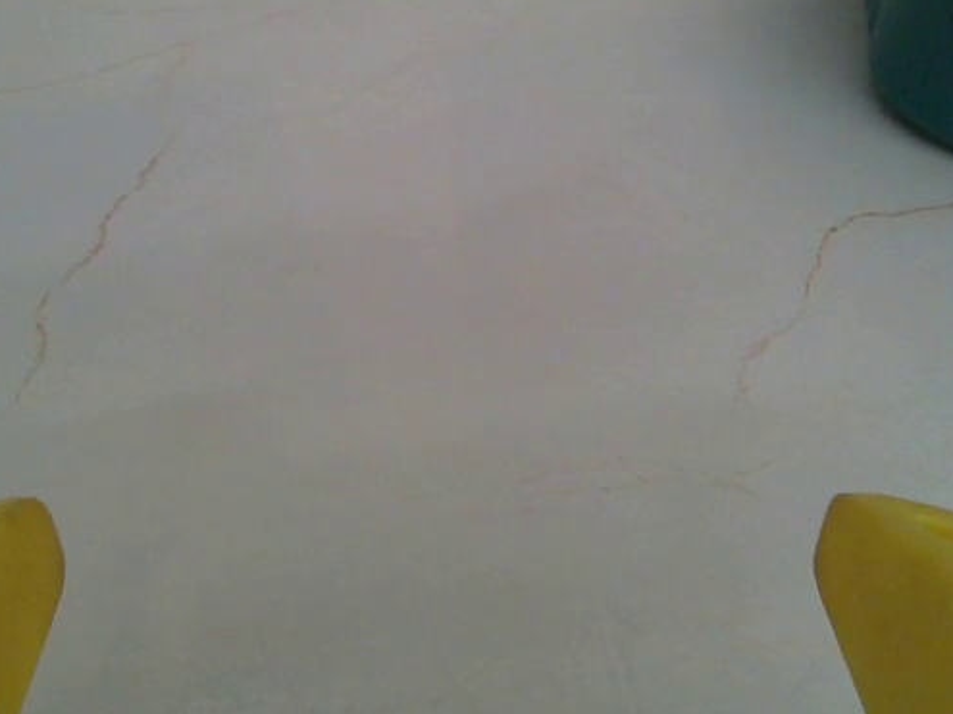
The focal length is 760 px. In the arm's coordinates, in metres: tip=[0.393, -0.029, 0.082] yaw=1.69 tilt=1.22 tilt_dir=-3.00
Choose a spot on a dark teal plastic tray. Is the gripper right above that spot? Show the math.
Dark teal plastic tray: pixel (942, 6)
Spot straight below the gripper: (456, 686)
Offset right in the picture ≈ 0.138 m
Offset up in the picture ≈ 0.148 m
Picture right, in the arm's axes = (cos(yaw), sin(yaw)) = (cos(1.69), sin(1.69)) = (-0.119, 0.993)
Picture up, in the arm's axes = (-sin(yaw), cos(yaw)) = (-0.993, -0.119)
Move = offset right × picture right + offset up × picture up = 0.138 × (-0.119, 0.993) + 0.148 × (-0.993, -0.119) = (-0.163, 0.119) m
Target = tip + move = (0.393, -0.029) + (-0.163, 0.119) = (0.230, 0.090) m
Length of the move = √((-0.163)² + 0.119²) = 0.202 m
Lined up (within 0.02 m)? 0.202 ≥ 0.02, so no
